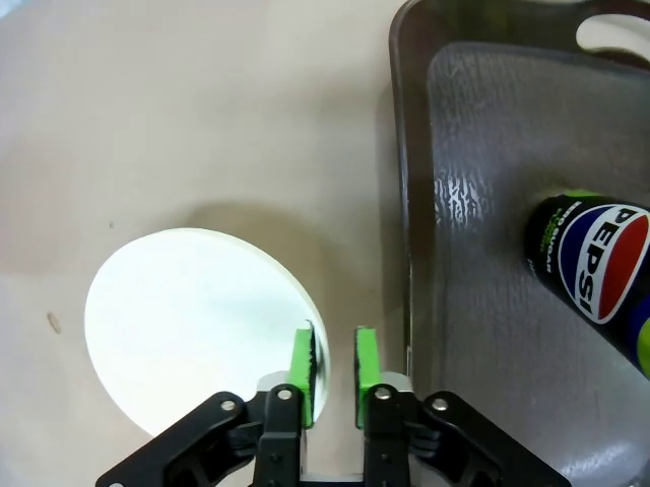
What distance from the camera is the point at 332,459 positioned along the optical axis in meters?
0.216

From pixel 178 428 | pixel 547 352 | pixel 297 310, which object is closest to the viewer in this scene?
pixel 178 428

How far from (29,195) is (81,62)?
9.5 centimetres

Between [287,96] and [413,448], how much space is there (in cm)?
15.4

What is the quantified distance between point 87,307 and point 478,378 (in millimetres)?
207

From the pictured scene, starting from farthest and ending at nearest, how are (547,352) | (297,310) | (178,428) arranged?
(547,352), (297,310), (178,428)

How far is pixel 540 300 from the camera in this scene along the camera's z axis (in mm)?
176

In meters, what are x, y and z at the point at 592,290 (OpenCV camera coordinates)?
(0.089, 0.013, 0.102)

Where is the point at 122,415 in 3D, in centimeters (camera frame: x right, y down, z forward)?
(-15.4, 12.2, 22.4)

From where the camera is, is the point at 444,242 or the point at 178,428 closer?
the point at 178,428

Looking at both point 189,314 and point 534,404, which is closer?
point 189,314

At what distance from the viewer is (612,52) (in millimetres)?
138

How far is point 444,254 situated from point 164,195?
14.7 cm

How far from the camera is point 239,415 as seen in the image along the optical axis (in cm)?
9.0

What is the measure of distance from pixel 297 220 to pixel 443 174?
7.4 cm

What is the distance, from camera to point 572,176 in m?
0.159

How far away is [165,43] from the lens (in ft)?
0.525

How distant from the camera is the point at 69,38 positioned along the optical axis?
0.160 meters

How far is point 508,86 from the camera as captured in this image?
152mm

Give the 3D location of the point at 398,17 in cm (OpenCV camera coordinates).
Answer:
(2.8, -9.5, 12.7)

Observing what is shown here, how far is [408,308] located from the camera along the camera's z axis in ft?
0.529

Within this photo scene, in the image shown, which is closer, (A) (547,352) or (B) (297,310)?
(B) (297,310)
